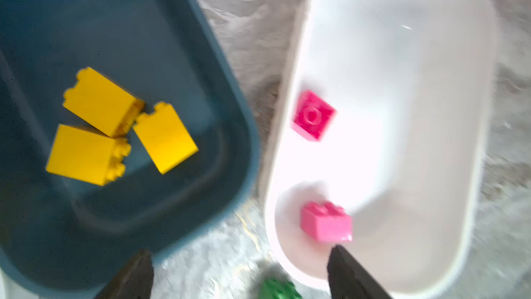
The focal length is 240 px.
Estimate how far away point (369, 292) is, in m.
0.068
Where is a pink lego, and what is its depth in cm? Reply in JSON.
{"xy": [326, 223], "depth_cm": 19.9}
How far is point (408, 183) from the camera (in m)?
0.235
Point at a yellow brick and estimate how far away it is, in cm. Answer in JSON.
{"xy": [97, 100], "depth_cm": 17.2}
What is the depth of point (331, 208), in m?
0.211
